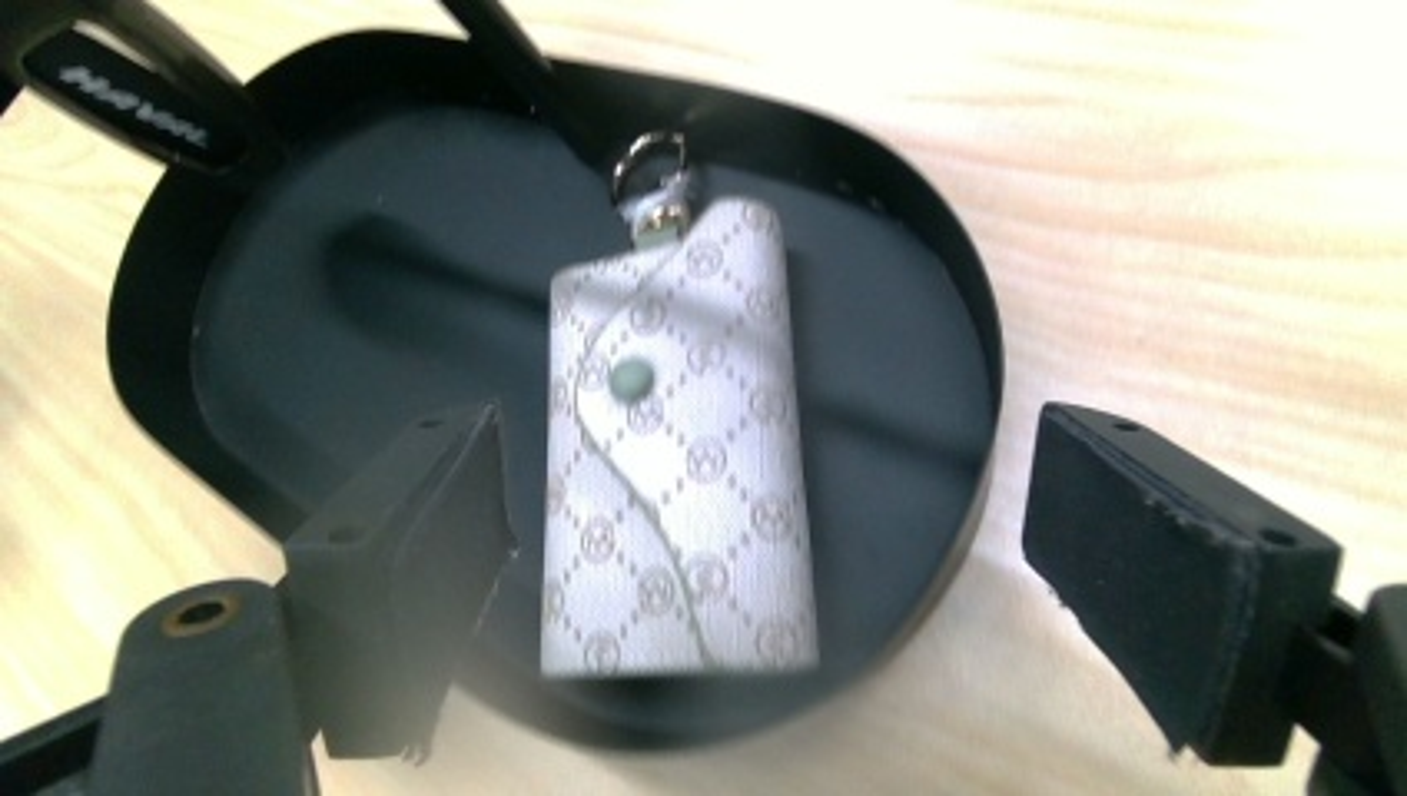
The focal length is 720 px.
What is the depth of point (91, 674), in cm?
22.8
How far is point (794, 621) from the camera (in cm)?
14.1
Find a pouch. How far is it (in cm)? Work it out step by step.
Position in the image: (681, 439)
Opposite edges: (669, 235), (680, 673)
Span in the image = sqrt((680 - 669)^2 + (673 - 235)^2) = 438 px
Actual span ≈ 10.2 cm
Distance = focal length * actual span / span in the image = 720 * 10.2 / 438 = 16.8 cm
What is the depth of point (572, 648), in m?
0.16
